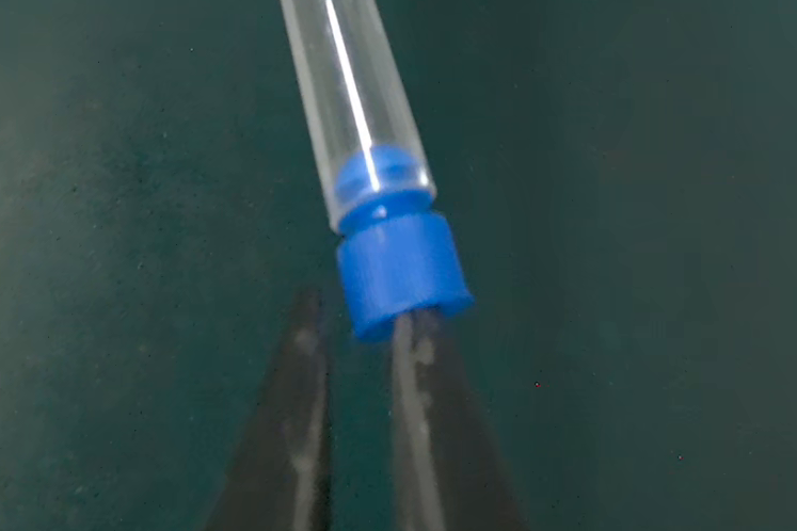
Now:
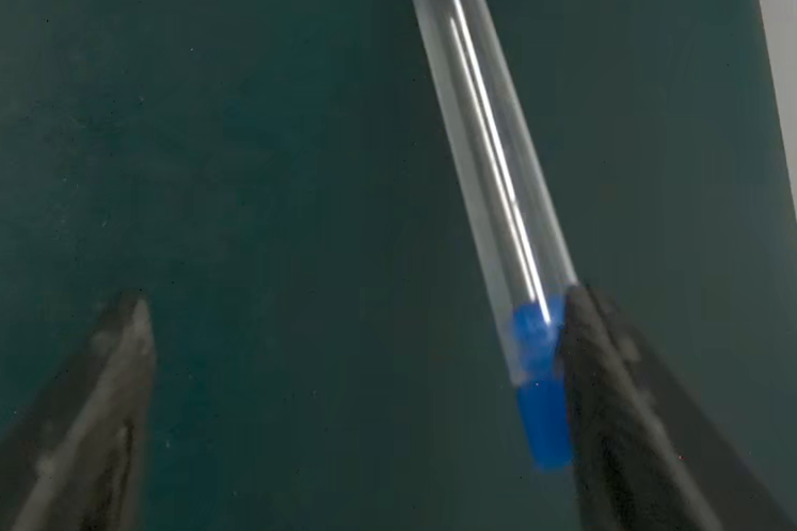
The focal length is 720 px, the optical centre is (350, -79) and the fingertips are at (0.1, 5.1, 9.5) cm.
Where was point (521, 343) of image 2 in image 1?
[341, 196]
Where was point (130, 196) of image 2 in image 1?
[164, 233]
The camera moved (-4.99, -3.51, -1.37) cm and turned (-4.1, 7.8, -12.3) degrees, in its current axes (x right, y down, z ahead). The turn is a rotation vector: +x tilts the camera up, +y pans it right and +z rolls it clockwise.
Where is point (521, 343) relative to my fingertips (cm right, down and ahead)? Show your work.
Match in image 1: (341, 196)
Lens distortion: small
Corrected for the turn = (341, 196) rotated by (4.1, -7.8, 12.3) degrees = (191, 124)
Disparity in x = 191 − 521 = -330 px
Pixels from centre = 191 − 350 = -159 px
Depth = (focal length × move right − pixels from centre × move ahead) ÷ disparity = (720 × (-4.99) − (-159) × (-1.37)) ÷ (-330) = (-3592.8 − 217.83) ÷ (-330) = -3810.63 ÷ (-330) = 11.5 cm
Right of the camera ≈ 2.7 cm
Down from the camera ≈ 6.3 cm
From the fingertips = (right, down, depth) − fingertips = (2.7, 6.3, 11.5) − (0.1, 5.1, 9.5) = (2.6, 1.2, 2.0) cm
Between the fingers? no
